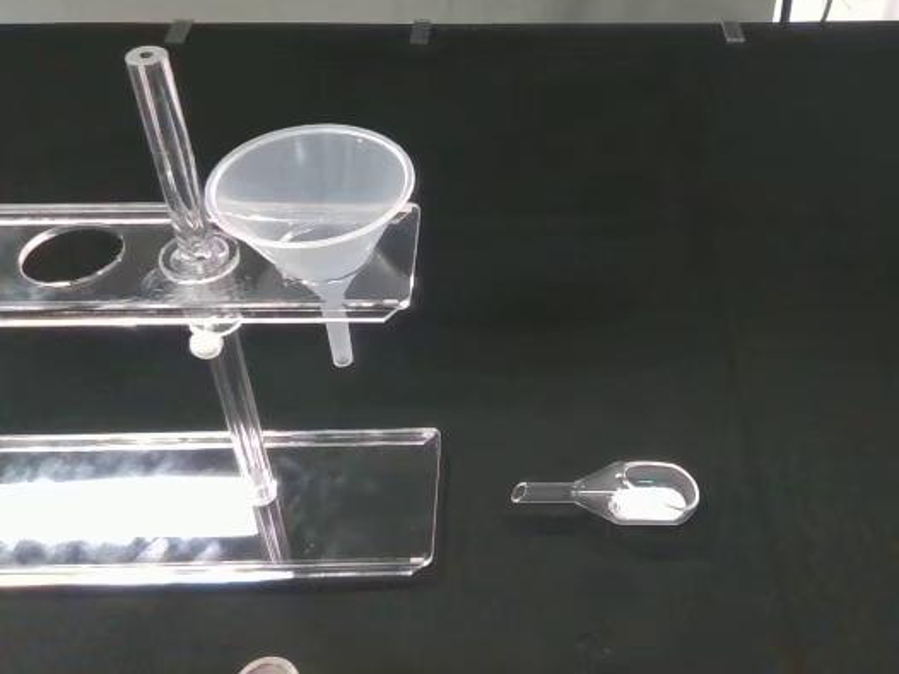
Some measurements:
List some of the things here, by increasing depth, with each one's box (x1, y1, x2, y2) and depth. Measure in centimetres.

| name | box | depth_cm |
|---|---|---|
| clear glass tube | [126, 46, 277, 506] | 47.9 |
| clear plastic funnel | [205, 125, 415, 366] | 49.7 |
| clear acrylic rack | [0, 46, 441, 587] | 59.6 |
| clear glass scoop | [511, 460, 699, 525] | 59.9 |

